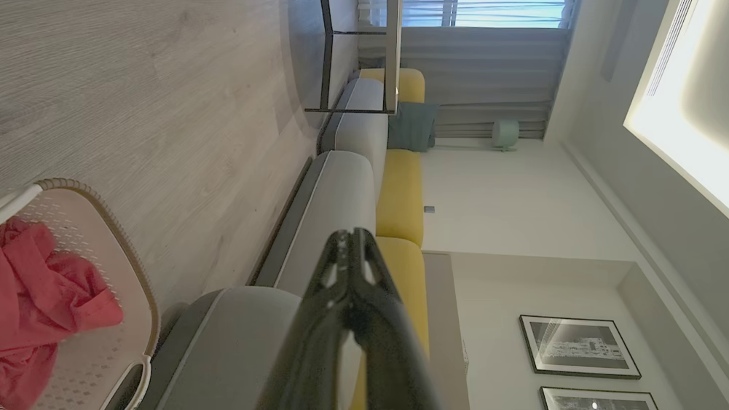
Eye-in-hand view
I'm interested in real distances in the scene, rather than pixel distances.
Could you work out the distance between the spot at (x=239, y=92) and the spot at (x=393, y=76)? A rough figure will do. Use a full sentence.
Between the spot at (x=239, y=92) and the spot at (x=393, y=76), the distance is 3 ft.
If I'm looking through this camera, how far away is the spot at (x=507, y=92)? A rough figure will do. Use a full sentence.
From where the picture was taken, the spot at (x=507, y=92) is about 13 ft away.
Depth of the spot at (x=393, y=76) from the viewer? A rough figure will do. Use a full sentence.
The camera is separated from the spot at (x=393, y=76) by 5 ft.
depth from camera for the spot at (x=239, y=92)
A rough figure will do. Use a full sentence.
In this image, the depth of the spot at (x=239, y=92) is roughly 3 ft.
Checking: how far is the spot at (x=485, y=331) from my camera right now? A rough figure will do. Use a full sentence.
The range from the camera to the spot at (x=485, y=331) is 9 ft.
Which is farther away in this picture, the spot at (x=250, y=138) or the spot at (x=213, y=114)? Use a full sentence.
Of the spot at (x=250, y=138) and the spot at (x=213, y=114), the more remote from the camera is the spot at (x=250, y=138).
